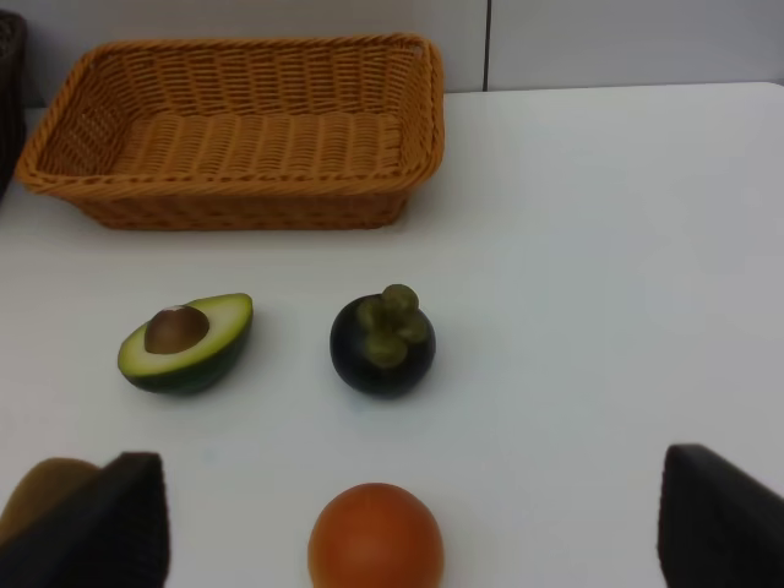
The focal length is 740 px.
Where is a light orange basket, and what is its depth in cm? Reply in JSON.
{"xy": [276, 134], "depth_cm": 65.4}
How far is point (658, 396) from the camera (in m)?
0.444
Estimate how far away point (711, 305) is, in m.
0.491
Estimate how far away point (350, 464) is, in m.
0.423
